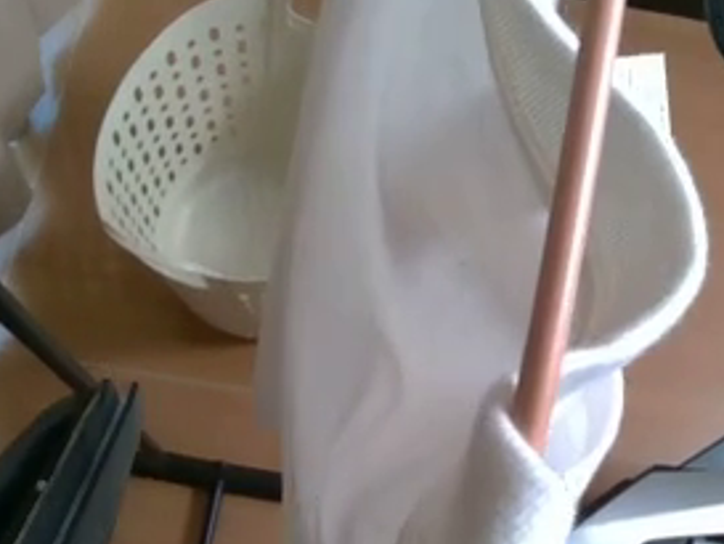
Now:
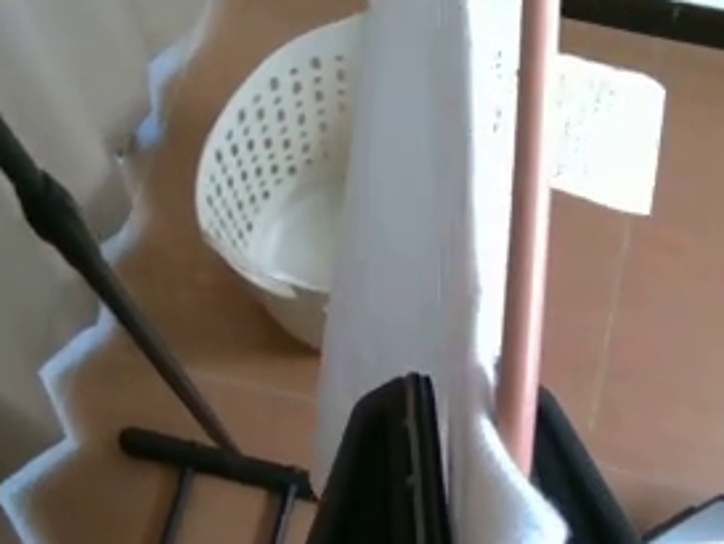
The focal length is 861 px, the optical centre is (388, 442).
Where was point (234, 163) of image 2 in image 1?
[134, 145]
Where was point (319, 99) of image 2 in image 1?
[221, 73]
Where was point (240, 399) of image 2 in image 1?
[158, 393]
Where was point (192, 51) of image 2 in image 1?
[82, 24]
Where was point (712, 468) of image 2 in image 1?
[643, 436]
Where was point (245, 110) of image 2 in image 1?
[141, 88]
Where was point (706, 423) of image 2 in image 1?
[636, 391]
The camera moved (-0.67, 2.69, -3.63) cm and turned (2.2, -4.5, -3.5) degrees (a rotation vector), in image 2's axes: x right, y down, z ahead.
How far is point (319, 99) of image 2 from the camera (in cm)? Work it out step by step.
In image 1: (221, 73)
Lens distortion: small
With the camera's turn undone = (221, 73) rotated by (-2.2, 4.5, 3.5) degrees = (313, 108)
Parallax in y = 108 − 99 = 9 px, too small to triangulate
Depth by eye ≈ 126.1 cm
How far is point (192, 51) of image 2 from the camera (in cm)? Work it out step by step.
In image 1: (82, 24)
Lens distortion: small
With the camera's turn undone = (82, 24) rotated by (-2.2, 4.5, 3.5) degrees = (185, 58)
Parallax in x = 185 − 192 = -7 px, too small to triangulate
Depth by eye ≈ 151.9 cm
